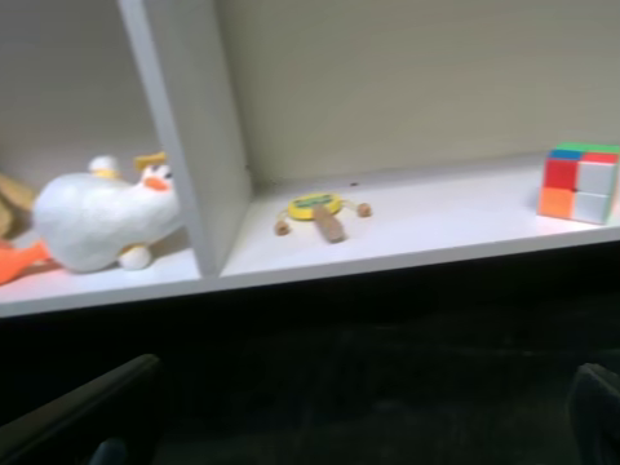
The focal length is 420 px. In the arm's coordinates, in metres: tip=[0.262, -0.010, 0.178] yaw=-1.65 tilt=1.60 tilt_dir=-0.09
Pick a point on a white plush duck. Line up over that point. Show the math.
White plush duck: pixel (100, 216)
Spot straight below the gripper: below the picture
Error right in the picture ≈ -0.206 m
Error up in the picture ≈ 0.204 m
Picture right, in the arm's axes = (cos(yaw), sin(yaw)) = (cos(-1.65), sin(-1.65)) = (-0.079, -0.997)
Picture up, in the arm's axes = (-sin(yaw), cos(yaw)) = (0.997, -0.079)
Move = error right * picture right + error up * picture up = -0.206 * (-0.079, -0.997) + 0.204 * (0.997, -0.079) = (0.220, 0.189) m
New position = tip + move = (0.262, -0.010) + (0.220, 0.189) = (0.482, 0.179) m
Length of the move = sqrt(0.220^2 + 0.189^2) = 0.290 m
Lined up to begin with (within 0.02 m)? 0.290 >= 0.02, so no
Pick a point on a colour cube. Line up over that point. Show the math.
Colour cube: pixel (579, 184)
Spot straight below the gripper: below the picture
Error right in the picture ≈ 0.151 m
Error up in the picture ≈ 0.233 m
Picture right, in the arm's axes = (cos(yaw), sin(yaw)) = (cos(-1.65), sin(-1.65)) = (-0.079, -0.997)
Picture up, in the arm's axes = (-sin(yaw), cos(yaw)) = (0.997, -0.079)
Move = error right * picture right + error up * picture up = 0.151 * (-0.079, -0.997) + 0.233 * (0.997, -0.079) = (0.220, -0.169) m
New position = tip + move = (0.262, -0.010) + (0.220, -0.169) = (0.482, -0.179) m
Length of the move = sqrt(0.220^2 + (-0.169)^2) = 0.277 m
Lined up to begin with (within 0.02 m)? 0.277 >= 0.02, so no
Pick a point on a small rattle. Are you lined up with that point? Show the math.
Small rattle: pixel (319, 212)
Spot straight below the gripper: below the picture
Error right in the picture ≈ -0.059 m
Error up in the picture ≈ 0.277 m
Picture right, in the arm's axes = (cos(yaw), sin(yaw)) = (cos(-1.65), sin(-1.65)) = (-0.079, -0.997)
Picture up, in the arm's axes = (-sin(yaw), cos(yaw)) = (0.997, -0.079)
Move = error right * picture right + error up * picture up = -0.059 * (-0.079, -0.997) + 0.277 * (0.997, -0.079) = (0.281, 0.037) m
New position = tip + move = (0.262, -0.010) + (0.281, 0.037) = (0.543, 0.027) m
Length of the move = sqrt(0.281^2 + 0.037^2) = 0.283 m
Lined up (within 0.02 m)? 0.283 >= 0.02, so no
